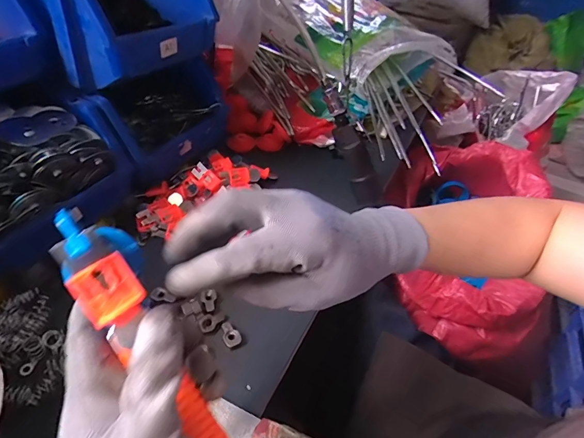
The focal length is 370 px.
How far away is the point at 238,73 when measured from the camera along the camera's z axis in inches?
29.74

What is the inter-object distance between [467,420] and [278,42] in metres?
0.732

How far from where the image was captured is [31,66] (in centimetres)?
42.3

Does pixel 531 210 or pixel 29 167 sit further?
pixel 29 167

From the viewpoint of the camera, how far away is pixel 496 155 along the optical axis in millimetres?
746

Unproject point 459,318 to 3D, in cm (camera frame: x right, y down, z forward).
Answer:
(26.0, 15.5, 57.7)

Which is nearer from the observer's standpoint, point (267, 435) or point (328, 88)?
point (267, 435)

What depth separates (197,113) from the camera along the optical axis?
0.602m

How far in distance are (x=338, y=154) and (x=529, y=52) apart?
5.999ft

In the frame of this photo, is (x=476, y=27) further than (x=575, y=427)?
Yes

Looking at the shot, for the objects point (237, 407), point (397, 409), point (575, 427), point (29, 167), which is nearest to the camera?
point (575, 427)

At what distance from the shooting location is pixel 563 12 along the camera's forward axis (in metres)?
1.759

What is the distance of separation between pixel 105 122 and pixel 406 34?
589 mm

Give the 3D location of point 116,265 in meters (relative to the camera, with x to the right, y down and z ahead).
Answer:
(-0.087, 0.023, 0.185)

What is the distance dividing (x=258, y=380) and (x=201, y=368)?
18.0 centimetres

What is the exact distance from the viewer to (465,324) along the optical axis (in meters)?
0.578

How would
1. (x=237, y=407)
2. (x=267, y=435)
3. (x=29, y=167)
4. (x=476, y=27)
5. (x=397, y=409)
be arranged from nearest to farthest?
1. (x=267, y=435)
2. (x=237, y=407)
3. (x=29, y=167)
4. (x=397, y=409)
5. (x=476, y=27)

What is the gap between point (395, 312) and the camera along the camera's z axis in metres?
0.556

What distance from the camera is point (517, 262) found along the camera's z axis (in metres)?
0.331

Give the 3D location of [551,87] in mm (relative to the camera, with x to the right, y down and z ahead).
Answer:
(751, -381, 1073)

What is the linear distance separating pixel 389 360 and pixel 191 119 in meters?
0.476

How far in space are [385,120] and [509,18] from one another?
1931 mm

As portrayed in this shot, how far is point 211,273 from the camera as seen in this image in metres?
0.197
